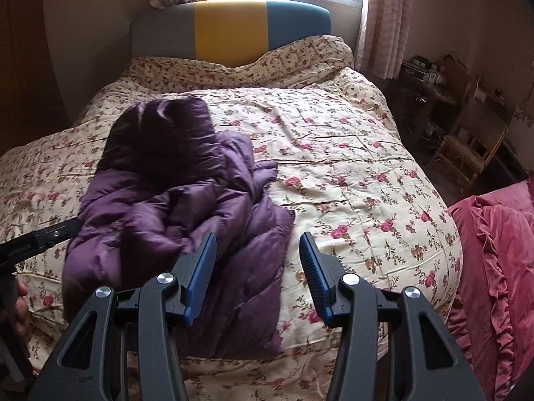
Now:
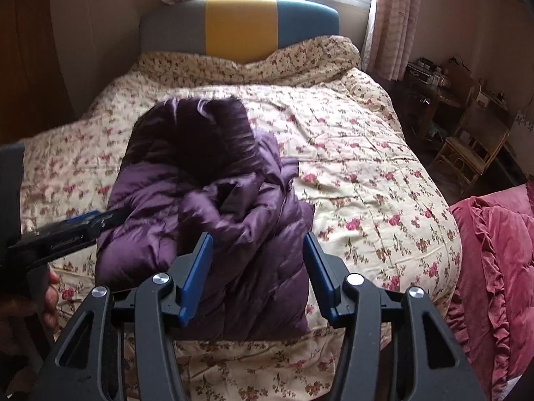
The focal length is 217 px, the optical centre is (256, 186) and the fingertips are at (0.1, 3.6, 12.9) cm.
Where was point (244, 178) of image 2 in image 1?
[197, 184]
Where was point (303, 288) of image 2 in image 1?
[273, 305]
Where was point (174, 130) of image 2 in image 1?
[138, 135]
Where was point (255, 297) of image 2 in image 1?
[218, 314]
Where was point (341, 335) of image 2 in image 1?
[325, 352]
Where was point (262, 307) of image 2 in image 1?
[227, 325]
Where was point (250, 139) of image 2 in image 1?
[212, 140]
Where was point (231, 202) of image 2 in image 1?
[180, 211]
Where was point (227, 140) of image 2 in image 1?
[185, 142]
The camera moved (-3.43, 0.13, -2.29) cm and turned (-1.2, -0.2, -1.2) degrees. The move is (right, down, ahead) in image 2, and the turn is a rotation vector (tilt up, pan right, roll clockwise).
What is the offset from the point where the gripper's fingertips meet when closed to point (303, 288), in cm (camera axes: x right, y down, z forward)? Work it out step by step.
Match in image 1: (273, 305)
Lens distortion: too large to triangulate
Estimated depth ~ 20.3 cm
Right of the camera ~ 4.9 cm
Down from the camera ~ 10.6 cm
From the fingertips = (right, down, depth) - fingertips = (4.9, 10.6, 20.3) - (0.1, 3.6, 12.9) = (4.8, 7.0, 7.4) cm
If I closed now, would that point be between the fingertips? no
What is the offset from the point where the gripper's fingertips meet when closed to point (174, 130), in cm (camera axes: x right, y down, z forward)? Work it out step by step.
Match in image 1: (138, 135)
Lens distortion: too large to triangulate
Estimated depth ~ 23.4 cm
Right of the camera ~ -9.5 cm
Down from the camera ~ -6.5 cm
From the fingertips = (right, down, depth) - fingertips = (-9.5, -6.5, 23.4) - (0.1, 3.6, 12.9) = (-9.6, -10.1, 10.5) cm
If I closed now, would that point be between the fingertips? no
